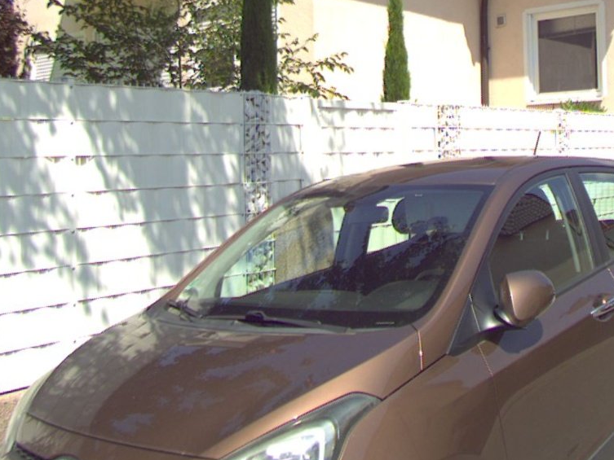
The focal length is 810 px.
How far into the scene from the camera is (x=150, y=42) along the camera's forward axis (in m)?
8.19

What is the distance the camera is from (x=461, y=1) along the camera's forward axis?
12.1 m

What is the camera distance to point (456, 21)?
12.0 metres

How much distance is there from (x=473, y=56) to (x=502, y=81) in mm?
602

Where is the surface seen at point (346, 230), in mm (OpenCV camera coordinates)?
(209, 2, 4215)

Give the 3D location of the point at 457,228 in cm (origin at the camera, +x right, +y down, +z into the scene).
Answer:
(90, -1, 481)

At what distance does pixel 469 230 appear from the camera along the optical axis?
4680mm

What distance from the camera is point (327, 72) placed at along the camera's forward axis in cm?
997

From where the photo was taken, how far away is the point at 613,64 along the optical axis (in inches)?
443

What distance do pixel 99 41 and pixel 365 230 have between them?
4460mm

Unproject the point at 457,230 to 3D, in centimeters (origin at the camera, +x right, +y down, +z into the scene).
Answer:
(90, 0, 481)

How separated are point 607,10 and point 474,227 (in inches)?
318

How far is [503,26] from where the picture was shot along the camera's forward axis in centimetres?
1239

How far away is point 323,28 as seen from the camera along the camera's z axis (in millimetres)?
9870

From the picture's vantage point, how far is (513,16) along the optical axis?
1223 cm
